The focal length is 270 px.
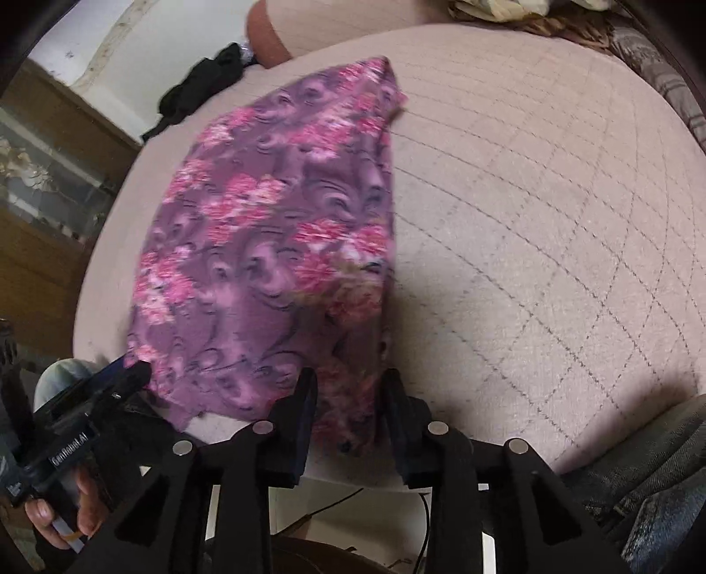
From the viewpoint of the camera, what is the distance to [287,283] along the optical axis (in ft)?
0.48

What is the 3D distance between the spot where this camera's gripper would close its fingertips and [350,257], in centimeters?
6.6

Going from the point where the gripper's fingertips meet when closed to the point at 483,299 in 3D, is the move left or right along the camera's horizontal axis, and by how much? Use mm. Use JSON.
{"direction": "right", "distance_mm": 76}

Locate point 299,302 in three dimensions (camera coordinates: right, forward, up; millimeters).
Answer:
(-24, 143, 4)

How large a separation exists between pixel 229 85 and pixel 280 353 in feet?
2.66

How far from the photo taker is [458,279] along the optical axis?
15.0 centimetres

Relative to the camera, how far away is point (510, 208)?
0.15 meters

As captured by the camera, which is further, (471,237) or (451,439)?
(471,237)

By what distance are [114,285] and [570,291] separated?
2.140 ft

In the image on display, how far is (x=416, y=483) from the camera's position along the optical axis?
2.70 inches

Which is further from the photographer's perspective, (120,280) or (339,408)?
(120,280)

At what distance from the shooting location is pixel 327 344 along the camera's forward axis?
139mm

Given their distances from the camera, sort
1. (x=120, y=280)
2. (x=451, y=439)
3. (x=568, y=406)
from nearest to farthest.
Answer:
(x=451, y=439) → (x=568, y=406) → (x=120, y=280)

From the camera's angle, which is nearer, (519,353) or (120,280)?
(519,353)

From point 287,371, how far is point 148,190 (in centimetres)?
62.9

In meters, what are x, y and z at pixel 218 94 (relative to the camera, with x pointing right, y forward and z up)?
(-0.356, 0.542, 0.605)

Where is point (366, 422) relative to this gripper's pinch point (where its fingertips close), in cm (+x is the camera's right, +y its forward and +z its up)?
(0.9, 0.1, -2.0)

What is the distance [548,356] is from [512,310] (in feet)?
0.11

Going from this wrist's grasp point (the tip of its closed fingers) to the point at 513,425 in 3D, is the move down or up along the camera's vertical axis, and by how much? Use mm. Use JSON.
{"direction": "down", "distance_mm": 24}

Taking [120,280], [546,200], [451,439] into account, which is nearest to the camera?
[451,439]

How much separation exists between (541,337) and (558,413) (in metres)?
0.04

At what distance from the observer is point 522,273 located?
0.14 metres

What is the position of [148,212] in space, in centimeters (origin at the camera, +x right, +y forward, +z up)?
(-38.9, 42.4, 19.2)

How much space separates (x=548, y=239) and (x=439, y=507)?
6.26 inches

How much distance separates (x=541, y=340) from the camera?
12.3 cm

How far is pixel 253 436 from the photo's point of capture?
7.5 cm

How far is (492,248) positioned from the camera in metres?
0.15
